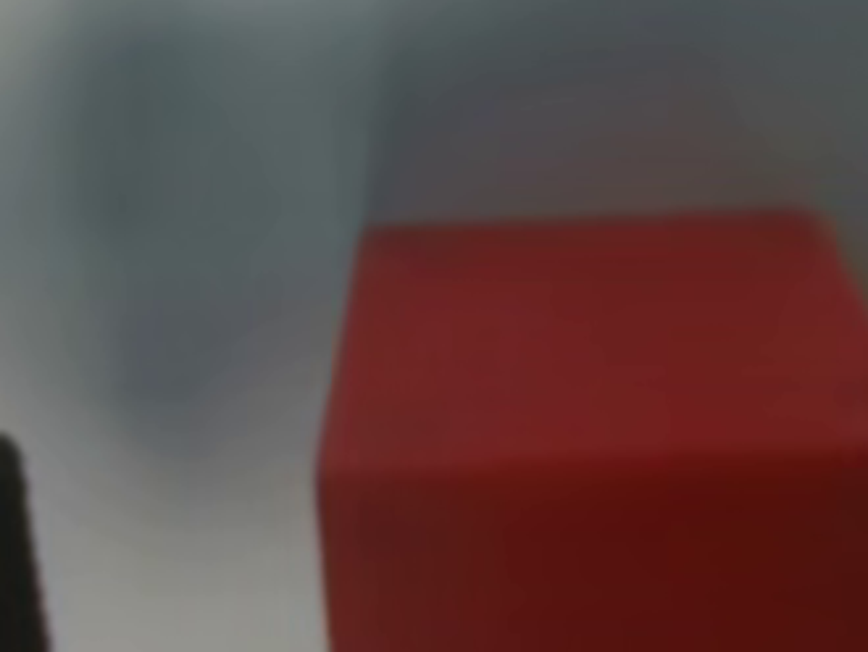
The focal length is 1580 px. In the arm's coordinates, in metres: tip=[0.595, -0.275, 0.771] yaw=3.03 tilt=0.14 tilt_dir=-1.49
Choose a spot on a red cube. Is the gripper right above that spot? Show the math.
Red cube: at (619, 469)
Going straight down, the gripper lands at: (555, 506)
Gap right in the image ≈ 0.004 m
Gap up in the image ≈ 0.010 m
Image right, in the arm's axes = (cos(yaw), sin(yaw)) = (cos(3.03), sin(3.03)) = (-0.994, 0.111)
Image up, in the arm's axes = (-sin(yaw), cos(yaw)) = (-0.111, -0.994)
Move = gap right × image right + gap up × image up = 0.004 × (-0.994, 0.111) + 0.010 × (-0.111, -0.994) = (-0.005, -0.009) m
New position = tip + move = (0.595, -0.275) + (-0.005, -0.009) = (0.590, -0.284) m
Length of the move = √((-0.005)² + (-0.009)²) = 0.010 m
Lined up (within 0.02 m)? 0.010 < 0.02, so yes
